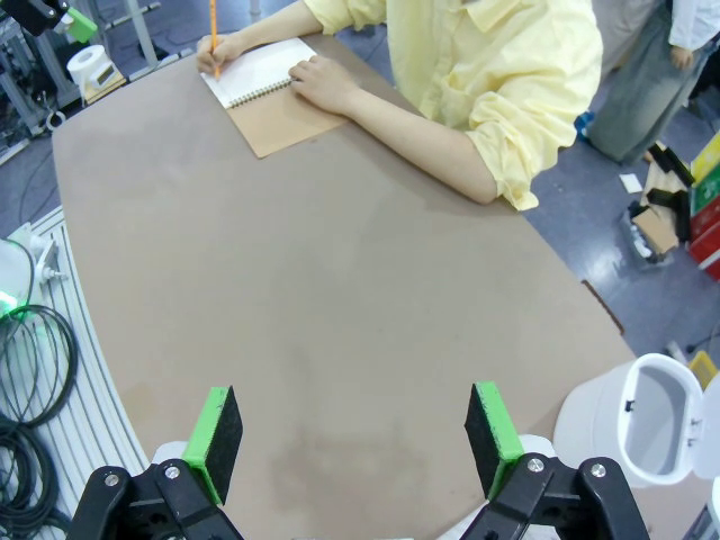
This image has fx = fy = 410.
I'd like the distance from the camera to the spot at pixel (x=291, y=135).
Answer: That's 606 millimeters.
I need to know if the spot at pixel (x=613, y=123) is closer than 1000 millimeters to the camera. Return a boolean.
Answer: false
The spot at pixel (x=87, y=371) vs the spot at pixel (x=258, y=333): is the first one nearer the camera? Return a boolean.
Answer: false
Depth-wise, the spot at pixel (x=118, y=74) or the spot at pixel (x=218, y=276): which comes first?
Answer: The spot at pixel (x=218, y=276) is nearer the lens.
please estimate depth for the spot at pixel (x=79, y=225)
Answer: Somewhere near 521 millimeters.
